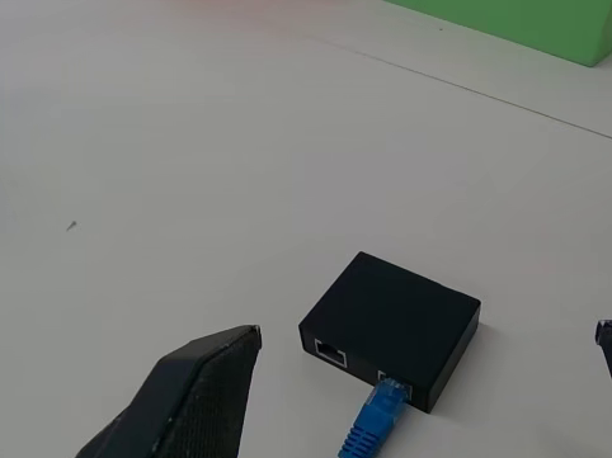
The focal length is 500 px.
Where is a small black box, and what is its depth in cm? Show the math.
Position in the image: (390, 322)
Edge pixels: (361, 378), (414, 274)
Span in the image = sqrt((414 - 361)^2 + (378 - 274)^2) = 117 px
Real span ≈ 4.3 cm
Distance = focal length * real span / span in the image = 500 * 4.3 / 117 = 18.4 cm
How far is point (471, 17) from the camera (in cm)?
39.2
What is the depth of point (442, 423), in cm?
17.2
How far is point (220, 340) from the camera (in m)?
0.089
